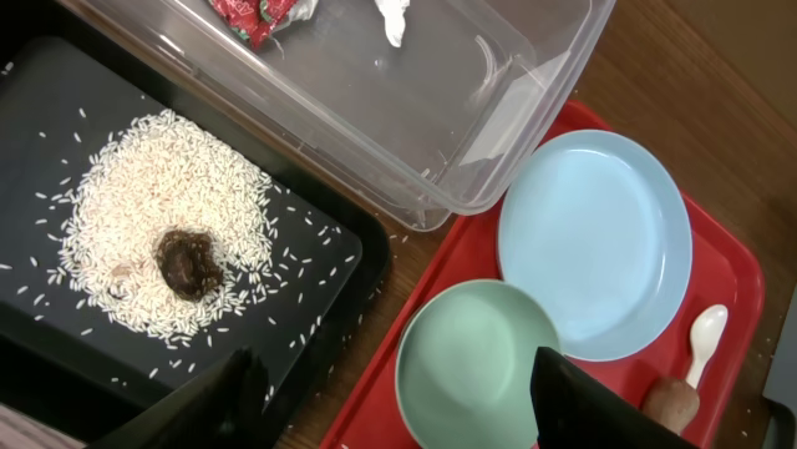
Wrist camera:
Along the tool's pointing axis, how far past the tip is the white spoon? Tell me briefly.
Answer:
About 0.218 m along the axis.
Which way, and how far, should the hand shift sideways to be centered on the white spoon? Tell me briefly.
Answer:
Estimate: 0.283 m right.
How far are the tips of the gripper jaws from the red tray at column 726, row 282? Tell me briefly.
Answer:
0.429 m.
